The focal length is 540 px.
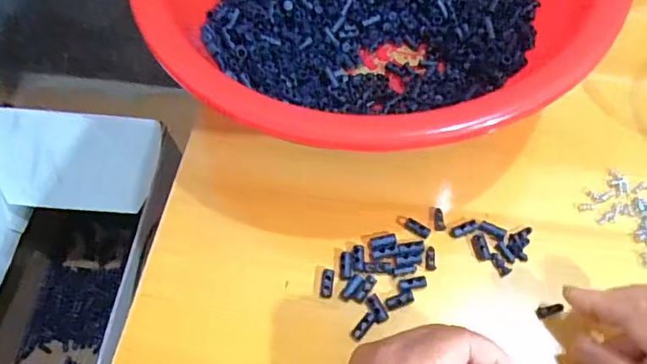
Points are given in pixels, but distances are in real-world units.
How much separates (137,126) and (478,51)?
0.460m

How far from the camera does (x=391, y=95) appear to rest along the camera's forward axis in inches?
16.59

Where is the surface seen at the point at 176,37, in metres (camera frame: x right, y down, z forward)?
(-0.094, -0.092, 0.342)

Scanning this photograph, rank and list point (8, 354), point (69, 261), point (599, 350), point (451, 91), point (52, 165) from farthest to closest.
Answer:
point (69, 261)
point (8, 354)
point (52, 165)
point (451, 91)
point (599, 350)

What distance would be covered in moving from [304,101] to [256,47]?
5.9cm

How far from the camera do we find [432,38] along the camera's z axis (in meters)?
0.439

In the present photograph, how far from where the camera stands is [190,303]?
372 millimetres

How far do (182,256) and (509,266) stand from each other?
228 millimetres

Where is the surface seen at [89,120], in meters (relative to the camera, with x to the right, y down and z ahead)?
(-0.311, -0.081, 0.710)

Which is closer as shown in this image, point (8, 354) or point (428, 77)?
point (428, 77)

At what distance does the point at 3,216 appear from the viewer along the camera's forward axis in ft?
2.519

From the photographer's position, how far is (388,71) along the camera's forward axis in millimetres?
437

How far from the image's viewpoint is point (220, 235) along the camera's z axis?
15.47 inches

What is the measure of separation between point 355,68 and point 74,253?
694 millimetres

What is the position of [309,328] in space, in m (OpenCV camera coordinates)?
(-0.009, 0.097, 0.355)

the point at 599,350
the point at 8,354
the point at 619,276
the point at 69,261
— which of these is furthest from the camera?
the point at 69,261

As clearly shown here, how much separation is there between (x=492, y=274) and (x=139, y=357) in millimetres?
243

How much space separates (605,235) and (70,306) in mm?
837

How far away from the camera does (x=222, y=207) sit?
1.388 feet

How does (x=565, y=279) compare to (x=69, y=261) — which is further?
(x=69, y=261)

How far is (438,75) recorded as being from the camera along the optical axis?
42.6 cm

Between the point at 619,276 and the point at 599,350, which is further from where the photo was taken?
the point at 619,276

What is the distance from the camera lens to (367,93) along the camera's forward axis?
0.425 m
